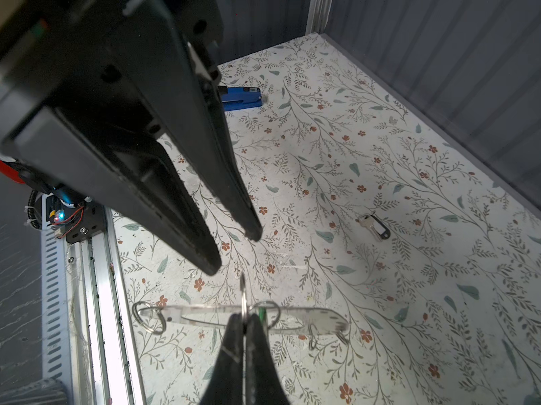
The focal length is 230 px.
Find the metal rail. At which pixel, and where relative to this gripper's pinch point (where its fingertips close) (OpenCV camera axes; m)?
[97,280], offset (-0.285, 0.077, 0.267)

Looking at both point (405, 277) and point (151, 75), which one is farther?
point (405, 277)

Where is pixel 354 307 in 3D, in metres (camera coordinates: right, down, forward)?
(0.126, 0.152, 0.374)

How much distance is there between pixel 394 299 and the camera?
384 mm

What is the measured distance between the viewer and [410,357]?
350 mm

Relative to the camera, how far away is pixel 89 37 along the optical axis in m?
0.060

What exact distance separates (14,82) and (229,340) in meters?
0.102

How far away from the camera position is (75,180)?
0.233 ft

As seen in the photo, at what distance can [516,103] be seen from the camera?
463 millimetres

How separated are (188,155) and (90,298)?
41.5 centimetres

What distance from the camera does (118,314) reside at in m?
0.343

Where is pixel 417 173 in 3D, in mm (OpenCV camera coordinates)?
(294, -57, 500)

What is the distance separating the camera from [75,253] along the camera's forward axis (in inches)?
14.81

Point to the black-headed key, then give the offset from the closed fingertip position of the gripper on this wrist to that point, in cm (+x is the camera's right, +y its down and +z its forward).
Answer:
(369, 224), offset (18.8, -1.1, 34.4)

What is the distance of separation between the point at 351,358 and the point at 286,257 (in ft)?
0.525

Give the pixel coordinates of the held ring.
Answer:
(257,305)

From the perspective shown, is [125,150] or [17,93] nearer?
[17,93]

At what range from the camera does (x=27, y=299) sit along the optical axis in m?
0.336

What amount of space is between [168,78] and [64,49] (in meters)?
0.030

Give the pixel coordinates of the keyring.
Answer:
[213, 308]

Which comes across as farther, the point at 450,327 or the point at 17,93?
the point at 450,327
